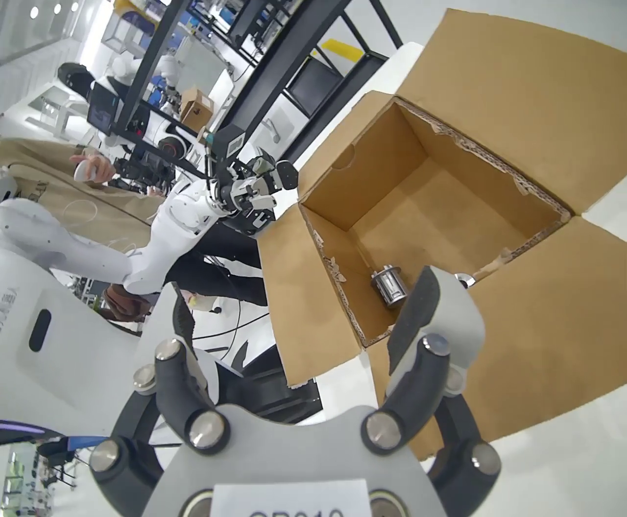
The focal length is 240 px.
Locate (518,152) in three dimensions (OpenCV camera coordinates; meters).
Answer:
(0.207, -0.106, 0.210)

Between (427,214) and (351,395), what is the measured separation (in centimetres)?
35.9

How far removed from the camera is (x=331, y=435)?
60 mm

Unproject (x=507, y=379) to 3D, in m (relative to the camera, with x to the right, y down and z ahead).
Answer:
(0.142, 0.081, 0.156)

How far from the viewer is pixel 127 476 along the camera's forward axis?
6.2cm

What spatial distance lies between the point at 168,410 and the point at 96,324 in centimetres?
48.8

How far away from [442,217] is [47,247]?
760 millimetres

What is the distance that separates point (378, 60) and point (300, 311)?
3.799ft

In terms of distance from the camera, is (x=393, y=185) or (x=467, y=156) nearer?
(x=467, y=156)

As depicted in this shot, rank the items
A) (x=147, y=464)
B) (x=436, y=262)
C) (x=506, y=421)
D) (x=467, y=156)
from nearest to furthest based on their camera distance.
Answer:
(x=147, y=464), (x=506, y=421), (x=467, y=156), (x=436, y=262)

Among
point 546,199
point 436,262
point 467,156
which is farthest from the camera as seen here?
point 436,262

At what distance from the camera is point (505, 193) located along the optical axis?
261 millimetres

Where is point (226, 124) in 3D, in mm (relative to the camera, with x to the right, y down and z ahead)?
(-340, -607, 1034)

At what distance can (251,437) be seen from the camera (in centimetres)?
6.1

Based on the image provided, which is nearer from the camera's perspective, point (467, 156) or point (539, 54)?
point (539, 54)

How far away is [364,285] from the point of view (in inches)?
15.99

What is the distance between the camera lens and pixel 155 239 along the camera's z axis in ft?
1.898

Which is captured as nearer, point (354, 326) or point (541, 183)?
point (541, 183)

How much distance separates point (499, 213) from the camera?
33.5cm

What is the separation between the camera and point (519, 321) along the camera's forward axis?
0.170 metres

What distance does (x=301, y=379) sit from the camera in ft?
1.033

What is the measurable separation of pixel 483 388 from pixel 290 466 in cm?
17.6

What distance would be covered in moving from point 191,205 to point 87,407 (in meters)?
0.400
